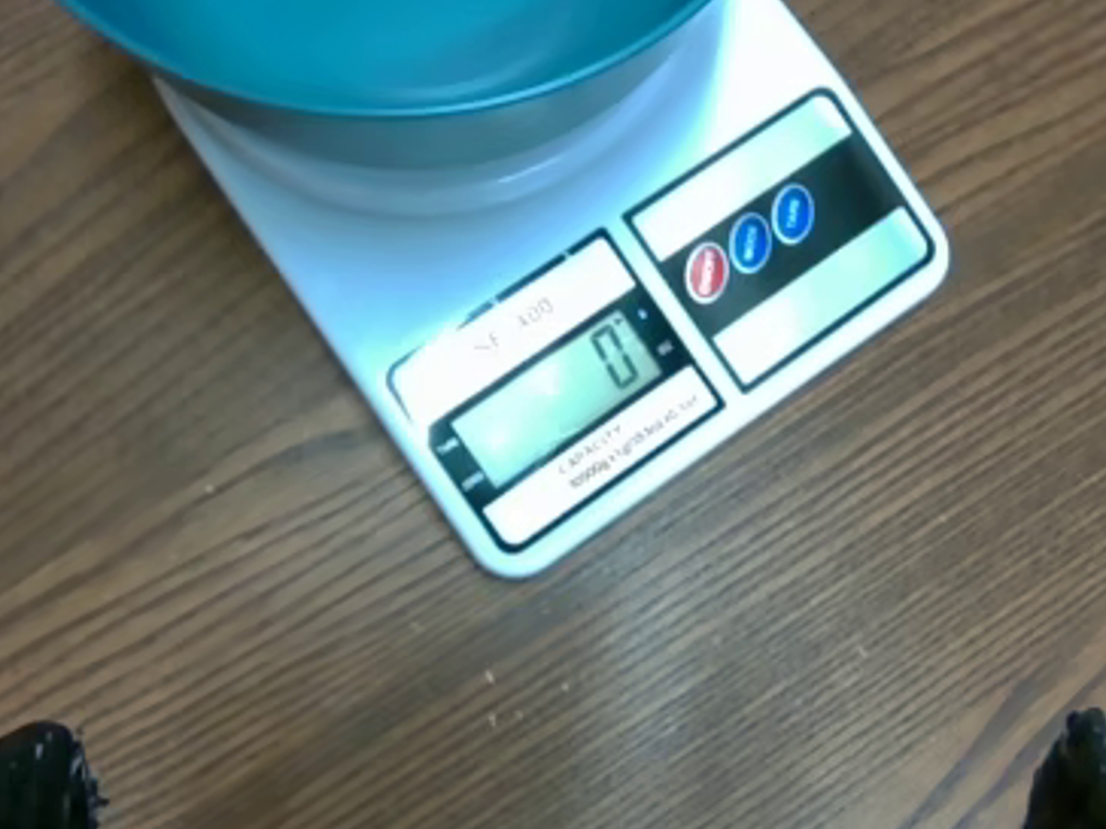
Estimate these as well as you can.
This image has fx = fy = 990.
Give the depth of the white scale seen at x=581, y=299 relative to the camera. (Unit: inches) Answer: Somewhere near 9.8in.
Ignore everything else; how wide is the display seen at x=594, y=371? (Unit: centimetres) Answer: Just about 2.0cm.
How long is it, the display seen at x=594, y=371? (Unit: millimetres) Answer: I make the display seen at x=594, y=371 about 50mm.
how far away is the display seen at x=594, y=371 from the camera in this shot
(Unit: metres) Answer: 0.248m or so.
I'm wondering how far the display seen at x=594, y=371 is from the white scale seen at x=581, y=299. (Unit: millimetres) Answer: Looks like 19mm.
